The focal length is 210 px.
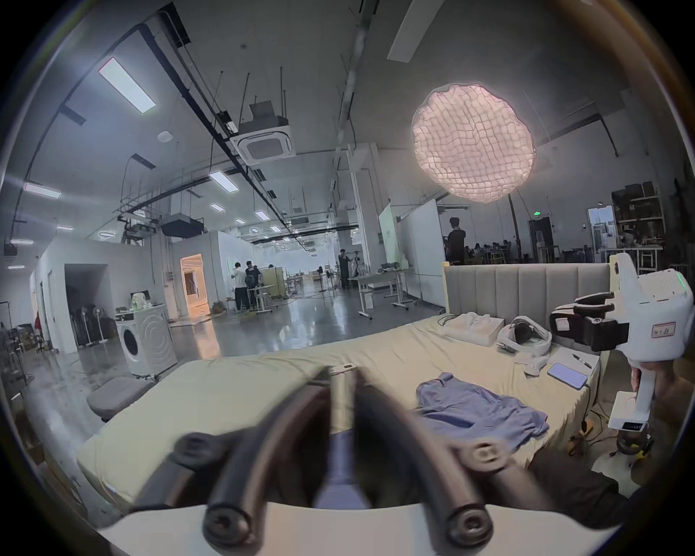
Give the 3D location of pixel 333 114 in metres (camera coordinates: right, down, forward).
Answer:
(-0.396, -4.513, 4.440)

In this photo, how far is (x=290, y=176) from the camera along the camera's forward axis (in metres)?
7.197

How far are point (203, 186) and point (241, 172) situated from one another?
2858 mm

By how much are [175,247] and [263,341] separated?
620.6 centimetres

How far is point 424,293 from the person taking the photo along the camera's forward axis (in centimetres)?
391.6

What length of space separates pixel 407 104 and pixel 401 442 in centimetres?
644.9

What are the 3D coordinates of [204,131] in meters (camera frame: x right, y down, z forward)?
(-3.704, -3.807, 3.532)

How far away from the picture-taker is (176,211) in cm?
528.7

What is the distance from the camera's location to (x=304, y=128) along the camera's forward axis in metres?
4.860

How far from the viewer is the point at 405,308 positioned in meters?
3.711

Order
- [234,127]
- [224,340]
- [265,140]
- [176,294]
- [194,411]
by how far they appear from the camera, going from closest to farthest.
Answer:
[194,411], [265,140], [224,340], [234,127], [176,294]

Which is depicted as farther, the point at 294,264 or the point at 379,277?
the point at 294,264

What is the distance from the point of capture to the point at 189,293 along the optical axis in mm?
6158

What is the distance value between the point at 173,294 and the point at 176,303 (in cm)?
33.2

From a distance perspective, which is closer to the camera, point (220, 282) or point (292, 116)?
point (292, 116)

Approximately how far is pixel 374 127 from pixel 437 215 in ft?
14.445

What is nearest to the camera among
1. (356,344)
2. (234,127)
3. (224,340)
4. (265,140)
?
(356,344)

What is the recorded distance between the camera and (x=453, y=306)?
4.446ft

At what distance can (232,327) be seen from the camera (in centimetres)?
419.9

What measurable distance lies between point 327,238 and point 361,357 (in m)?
6.731

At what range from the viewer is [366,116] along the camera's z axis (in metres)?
4.642

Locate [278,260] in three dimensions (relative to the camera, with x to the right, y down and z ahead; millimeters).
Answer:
(-2573, -705, 7320)

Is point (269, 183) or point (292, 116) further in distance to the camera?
point (269, 183)
